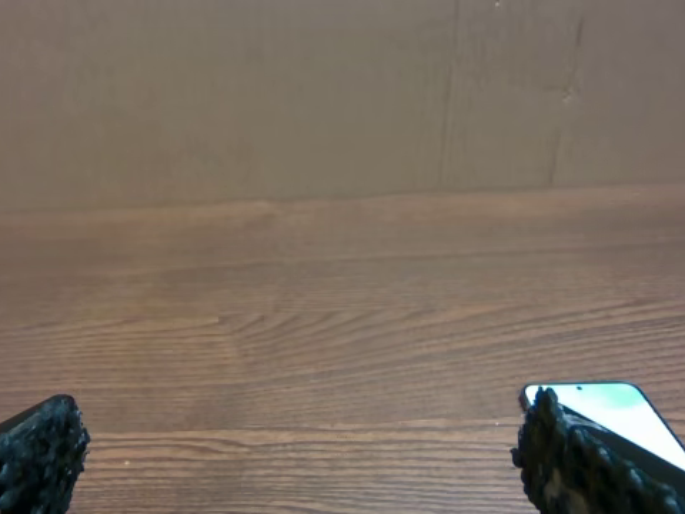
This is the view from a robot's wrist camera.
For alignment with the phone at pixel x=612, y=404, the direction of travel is right.
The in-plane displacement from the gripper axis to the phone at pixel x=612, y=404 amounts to 191 mm to the right and 137 mm down.
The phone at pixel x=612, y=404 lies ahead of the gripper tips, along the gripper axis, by 149 mm.
